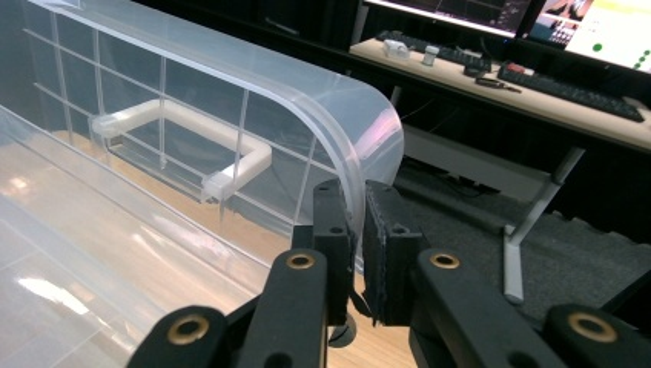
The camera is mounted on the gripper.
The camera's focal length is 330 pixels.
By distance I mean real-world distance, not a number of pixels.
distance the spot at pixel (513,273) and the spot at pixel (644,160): About 0.73 meters.
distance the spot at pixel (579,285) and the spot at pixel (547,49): About 1.02 meters.
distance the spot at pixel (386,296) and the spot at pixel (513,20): About 1.47 meters.
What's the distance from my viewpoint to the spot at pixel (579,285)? About 1.46 meters.
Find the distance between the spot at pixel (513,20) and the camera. About 1.22 meters.
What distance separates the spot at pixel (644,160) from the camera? About 0.82 meters.
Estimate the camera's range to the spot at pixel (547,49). About 1.23 meters.
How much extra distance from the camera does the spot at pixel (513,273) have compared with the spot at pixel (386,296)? About 1.32 meters.
